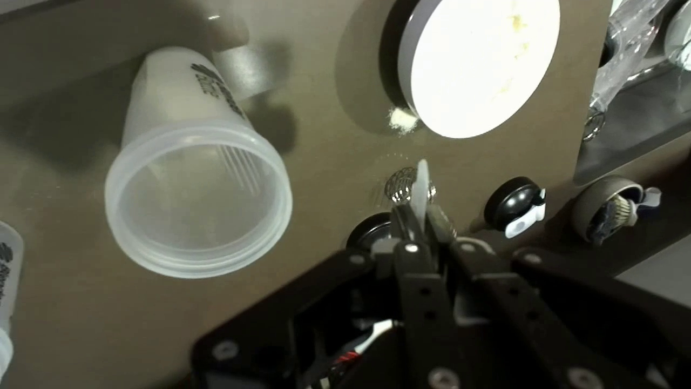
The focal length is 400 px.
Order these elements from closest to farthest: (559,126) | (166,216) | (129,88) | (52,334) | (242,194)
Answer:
(166,216) → (242,194) → (129,88) → (52,334) → (559,126)

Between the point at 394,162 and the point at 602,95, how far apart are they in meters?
0.517

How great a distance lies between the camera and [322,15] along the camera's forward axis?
353 millimetres

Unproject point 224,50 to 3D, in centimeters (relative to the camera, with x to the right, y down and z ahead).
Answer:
(-10.5, -12.3, 33.7)

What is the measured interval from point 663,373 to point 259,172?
0.202 meters

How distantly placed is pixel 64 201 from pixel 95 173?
0.039m

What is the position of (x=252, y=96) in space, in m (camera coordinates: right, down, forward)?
(-0.089, -0.092, 0.369)

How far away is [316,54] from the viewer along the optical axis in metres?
0.371

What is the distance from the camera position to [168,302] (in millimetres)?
465

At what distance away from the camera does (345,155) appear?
0.448m

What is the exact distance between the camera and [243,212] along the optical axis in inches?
9.90

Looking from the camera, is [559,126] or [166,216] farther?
[559,126]

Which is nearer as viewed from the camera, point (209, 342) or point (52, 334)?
point (209, 342)

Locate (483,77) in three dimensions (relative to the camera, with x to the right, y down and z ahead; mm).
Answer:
(131, -114, 382)

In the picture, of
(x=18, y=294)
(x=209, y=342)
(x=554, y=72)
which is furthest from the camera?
(x=554, y=72)

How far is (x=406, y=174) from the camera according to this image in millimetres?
503

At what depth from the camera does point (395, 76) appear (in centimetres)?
41.8

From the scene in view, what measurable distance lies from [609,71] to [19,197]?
0.890 m

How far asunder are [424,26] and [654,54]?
80.4 centimetres

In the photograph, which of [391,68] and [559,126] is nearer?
[391,68]

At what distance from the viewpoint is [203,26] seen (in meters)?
0.320

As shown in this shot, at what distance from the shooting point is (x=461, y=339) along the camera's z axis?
0.080 metres

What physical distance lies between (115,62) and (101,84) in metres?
0.021
